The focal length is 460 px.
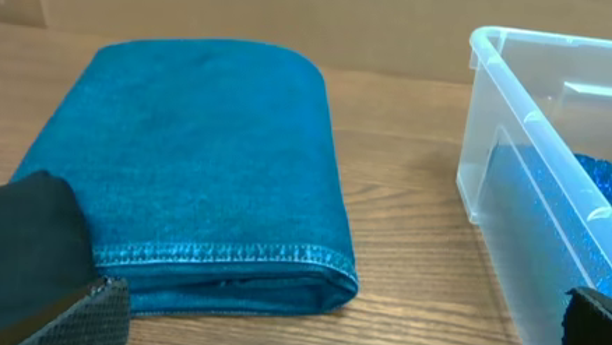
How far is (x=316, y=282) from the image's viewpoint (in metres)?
0.268

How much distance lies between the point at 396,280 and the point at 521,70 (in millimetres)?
203

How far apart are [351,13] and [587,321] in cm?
53.1

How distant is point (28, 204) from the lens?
246 mm

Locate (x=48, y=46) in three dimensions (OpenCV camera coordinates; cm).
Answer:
(-32.1, -15.9, 58.6)

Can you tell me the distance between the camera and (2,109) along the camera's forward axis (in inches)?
18.06

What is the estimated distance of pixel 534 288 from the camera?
0.812ft

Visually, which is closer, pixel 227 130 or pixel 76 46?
pixel 227 130

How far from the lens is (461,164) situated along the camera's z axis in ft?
1.287

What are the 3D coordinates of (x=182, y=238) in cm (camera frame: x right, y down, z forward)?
(-7.0, 3.7, 26.9)

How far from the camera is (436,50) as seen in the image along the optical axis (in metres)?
0.574

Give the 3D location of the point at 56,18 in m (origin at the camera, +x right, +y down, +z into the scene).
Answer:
(-0.333, -0.207, 0.624)

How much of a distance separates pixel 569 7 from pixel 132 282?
1.841ft

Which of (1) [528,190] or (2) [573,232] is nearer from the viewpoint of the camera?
(2) [573,232]

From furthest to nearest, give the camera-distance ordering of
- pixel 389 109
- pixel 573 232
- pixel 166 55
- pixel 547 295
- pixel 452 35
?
pixel 452 35
pixel 389 109
pixel 166 55
pixel 547 295
pixel 573 232

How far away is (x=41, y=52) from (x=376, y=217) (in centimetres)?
46.7

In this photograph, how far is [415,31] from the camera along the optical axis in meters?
0.563

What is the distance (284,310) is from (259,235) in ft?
0.162

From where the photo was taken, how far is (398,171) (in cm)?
41.6

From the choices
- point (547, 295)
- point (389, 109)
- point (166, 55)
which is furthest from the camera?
point (389, 109)

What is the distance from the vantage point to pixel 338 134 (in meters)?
0.460

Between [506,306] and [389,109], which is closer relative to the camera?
[506,306]

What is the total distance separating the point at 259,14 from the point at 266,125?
28.4 cm
